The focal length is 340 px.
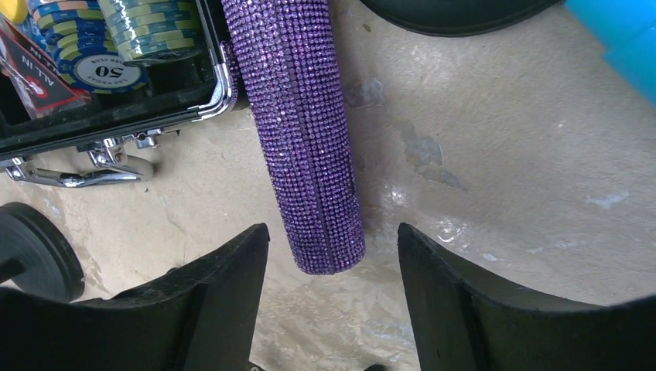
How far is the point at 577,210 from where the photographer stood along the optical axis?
0.446 feet

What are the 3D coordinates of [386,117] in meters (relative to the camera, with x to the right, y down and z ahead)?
(0.023, -0.033, 0.150)

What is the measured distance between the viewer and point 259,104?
0.129 m

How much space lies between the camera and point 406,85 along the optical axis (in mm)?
142

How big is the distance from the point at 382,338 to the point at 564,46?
17.3 cm

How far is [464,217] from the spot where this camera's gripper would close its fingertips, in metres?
0.064

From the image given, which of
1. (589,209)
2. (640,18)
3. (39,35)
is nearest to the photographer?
(640,18)

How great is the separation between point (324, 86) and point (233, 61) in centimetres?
3.9

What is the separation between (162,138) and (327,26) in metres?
0.136

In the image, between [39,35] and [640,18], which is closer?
[640,18]

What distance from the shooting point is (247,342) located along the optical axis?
0.117 metres

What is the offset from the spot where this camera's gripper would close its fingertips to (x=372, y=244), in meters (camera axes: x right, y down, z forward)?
(0.022, 0.003, 0.031)

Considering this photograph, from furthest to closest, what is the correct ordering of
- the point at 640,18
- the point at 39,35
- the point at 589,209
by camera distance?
the point at 39,35
the point at 589,209
the point at 640,18

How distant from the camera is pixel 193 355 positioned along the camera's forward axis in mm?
70

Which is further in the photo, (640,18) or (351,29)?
(351,29)

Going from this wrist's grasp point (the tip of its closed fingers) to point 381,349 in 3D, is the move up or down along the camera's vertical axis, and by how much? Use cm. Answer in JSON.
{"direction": "down", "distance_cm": 7.3}

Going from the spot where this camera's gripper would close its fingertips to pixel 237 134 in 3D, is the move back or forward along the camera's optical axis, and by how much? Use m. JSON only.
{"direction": "forward", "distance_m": 0.036}

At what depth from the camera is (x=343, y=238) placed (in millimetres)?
147

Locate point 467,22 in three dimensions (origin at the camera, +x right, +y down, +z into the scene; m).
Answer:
(0.048, -0.060, 0.119)

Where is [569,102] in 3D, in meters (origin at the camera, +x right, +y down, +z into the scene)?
(0.087, -0.032, 0.123)

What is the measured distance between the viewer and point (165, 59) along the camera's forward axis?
0.137m

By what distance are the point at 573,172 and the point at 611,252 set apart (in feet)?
0.128

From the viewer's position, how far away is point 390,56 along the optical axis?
0.140 metres

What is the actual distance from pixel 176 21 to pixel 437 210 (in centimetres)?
13.6

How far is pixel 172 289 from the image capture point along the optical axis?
0.076 m

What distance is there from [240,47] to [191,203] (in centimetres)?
12.9

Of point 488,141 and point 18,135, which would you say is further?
point 18,135
